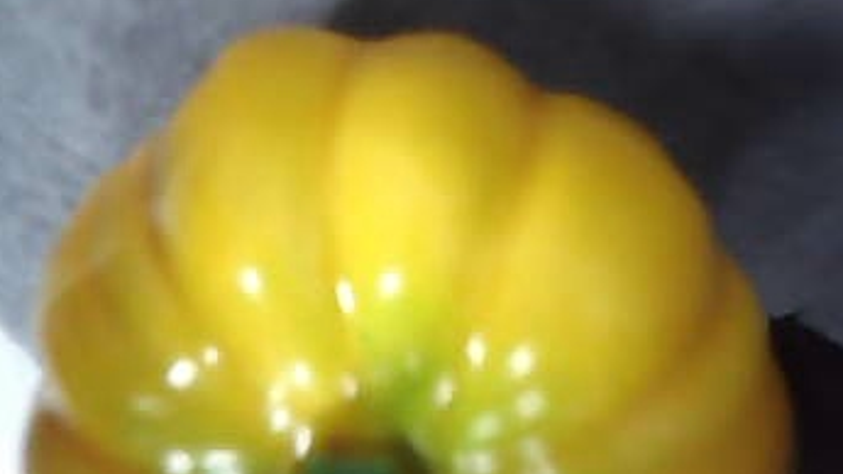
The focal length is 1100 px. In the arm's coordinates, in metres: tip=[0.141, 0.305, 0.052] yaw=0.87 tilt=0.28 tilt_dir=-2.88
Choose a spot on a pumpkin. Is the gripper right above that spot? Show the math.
Pumpkin: at (409, 345)
Spot straight below the gripper: (363, 358)
Offset right in the picture ~ 0.009 m
Offset up in the picture ~ 0.014 m
Picture right, in the arm's axes = (cos(yaw), sin(yaw)) = (cos(0.87), sin(0.87)) = (0.645, 0.764)
Picture up, in the arm's axes = (-sin(yaw), cos(yaw)) = (-0.764, 0.645)
Move = offset right * picture right + offset up * picture up = 0.009 * (0.645, 0.764) + 0.014 * (-0.764, 0.645) = (-0.005, 0.016) m
New position = tip + move = (0.141, 0.305) + (-0.005, 0.016) = (0.136, 0.321) m
Length of the move = sqrt((-0.005)**2 + 0.016**2) = 0.017 m
Lined up (within 0.02 m)? 0.017 < 0.02, so yes
